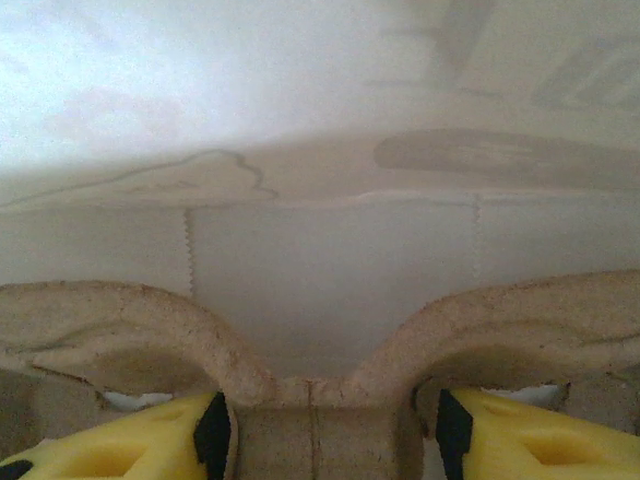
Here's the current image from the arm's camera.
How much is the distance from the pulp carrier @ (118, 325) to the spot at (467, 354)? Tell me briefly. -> 7.1 cm
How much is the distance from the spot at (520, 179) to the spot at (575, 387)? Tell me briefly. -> 5.3 cm
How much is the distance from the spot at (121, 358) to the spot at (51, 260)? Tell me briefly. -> 4.1 cm
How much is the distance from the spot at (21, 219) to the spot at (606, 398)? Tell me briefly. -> 15.7 cm
